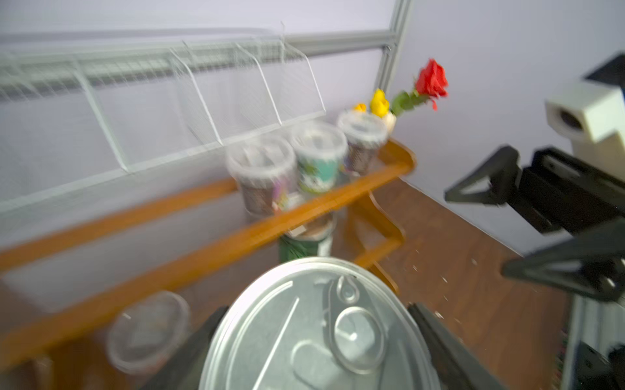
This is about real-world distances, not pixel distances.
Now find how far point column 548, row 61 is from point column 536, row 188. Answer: 50.8 cm
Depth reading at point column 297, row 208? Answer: 26.1 cm
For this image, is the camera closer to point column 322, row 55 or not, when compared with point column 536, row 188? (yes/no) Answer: no
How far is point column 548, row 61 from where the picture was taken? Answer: 48.9 cm
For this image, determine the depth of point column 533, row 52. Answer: 50.1 cm
